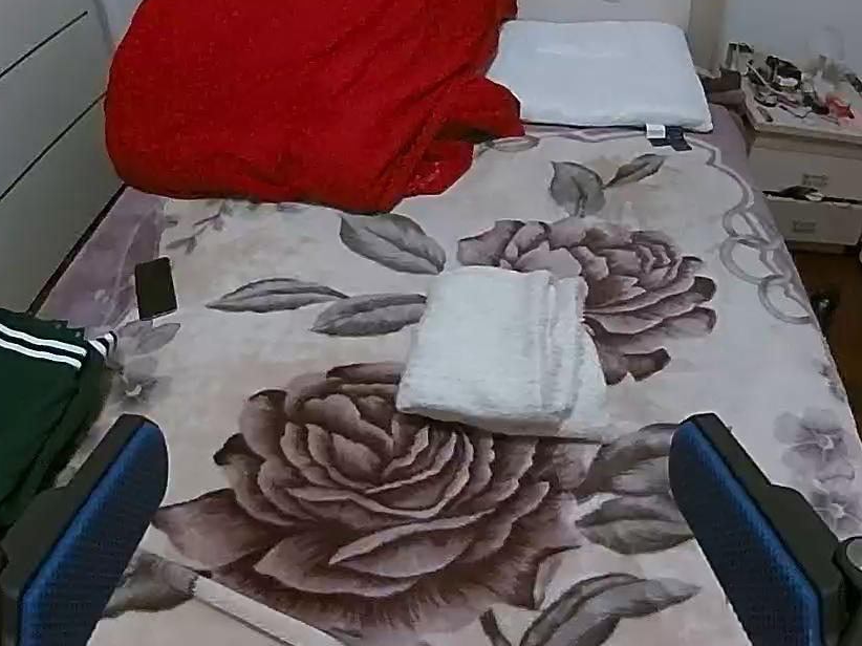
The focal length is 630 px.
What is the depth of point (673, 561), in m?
0.58
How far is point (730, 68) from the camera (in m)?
1.54
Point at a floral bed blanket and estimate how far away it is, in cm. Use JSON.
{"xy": [411, 572], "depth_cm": 59.8}
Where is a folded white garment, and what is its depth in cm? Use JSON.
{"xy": [500, 357], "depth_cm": 78.2}
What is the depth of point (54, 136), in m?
1.50
